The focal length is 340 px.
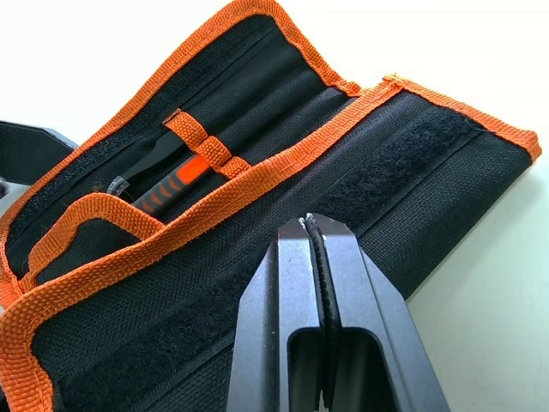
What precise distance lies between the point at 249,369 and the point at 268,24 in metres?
0.125

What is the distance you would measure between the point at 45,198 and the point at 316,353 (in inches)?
4.64

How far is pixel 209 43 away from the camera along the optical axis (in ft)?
0.422

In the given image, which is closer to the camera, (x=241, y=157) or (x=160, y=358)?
(x=160, y=358)

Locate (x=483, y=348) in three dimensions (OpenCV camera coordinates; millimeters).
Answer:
(60, 42, 94)

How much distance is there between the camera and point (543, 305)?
0.097 metres

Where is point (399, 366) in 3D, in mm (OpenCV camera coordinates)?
(20, 26, 53)

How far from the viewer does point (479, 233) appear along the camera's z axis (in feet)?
0.345

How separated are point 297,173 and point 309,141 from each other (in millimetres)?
13

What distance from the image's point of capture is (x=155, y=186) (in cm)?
11.7

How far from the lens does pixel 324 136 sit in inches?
4.51

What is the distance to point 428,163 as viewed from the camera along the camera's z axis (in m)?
0.102

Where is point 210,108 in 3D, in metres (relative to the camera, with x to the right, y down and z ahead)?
(-0.023, -0.035, 0.124)

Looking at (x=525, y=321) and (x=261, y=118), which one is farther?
(x=261, y=118)

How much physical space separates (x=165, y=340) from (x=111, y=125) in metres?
0.086

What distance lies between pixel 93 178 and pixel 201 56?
6.2cm

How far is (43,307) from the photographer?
3.58 inches

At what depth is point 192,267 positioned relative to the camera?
99 mm

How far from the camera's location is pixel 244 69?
126mm

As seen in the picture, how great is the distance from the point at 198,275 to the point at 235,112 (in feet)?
0.200
